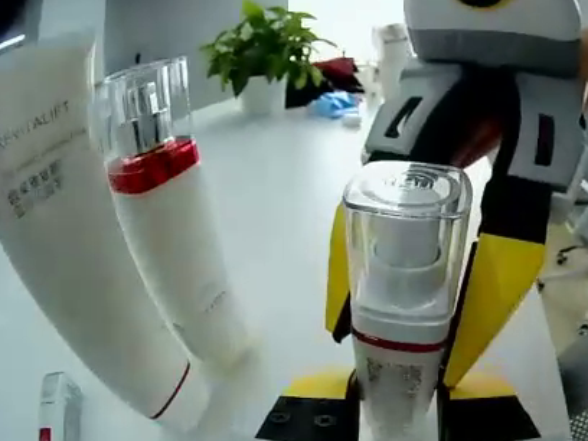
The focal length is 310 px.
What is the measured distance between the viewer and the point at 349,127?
665 mm

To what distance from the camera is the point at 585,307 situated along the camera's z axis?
84.7 cm

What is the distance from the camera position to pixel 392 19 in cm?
172.8

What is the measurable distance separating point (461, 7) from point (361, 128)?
58.1 cm

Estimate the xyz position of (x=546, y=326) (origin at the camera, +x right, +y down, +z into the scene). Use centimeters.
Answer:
(16.7, 7.3, 14.5)

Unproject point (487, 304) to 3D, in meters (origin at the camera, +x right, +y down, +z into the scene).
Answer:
(0.051, 0.023, 0.067)

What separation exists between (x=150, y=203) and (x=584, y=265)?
1.80 m

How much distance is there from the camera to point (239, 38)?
2.567 ft

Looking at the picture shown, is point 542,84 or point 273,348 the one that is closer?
point 542,84

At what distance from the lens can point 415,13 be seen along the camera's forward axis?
10.0cm

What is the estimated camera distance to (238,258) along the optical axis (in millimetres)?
271

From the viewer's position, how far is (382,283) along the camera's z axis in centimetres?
6.5

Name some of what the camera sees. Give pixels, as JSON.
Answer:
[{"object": "clear-capped bottle", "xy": [399, 296]}]

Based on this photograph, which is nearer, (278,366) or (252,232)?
(278,366)

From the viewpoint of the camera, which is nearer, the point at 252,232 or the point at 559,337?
the point at 252,232

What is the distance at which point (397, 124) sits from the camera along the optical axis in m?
0.11

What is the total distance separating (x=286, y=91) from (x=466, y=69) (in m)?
0.94

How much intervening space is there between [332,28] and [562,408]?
2.36m
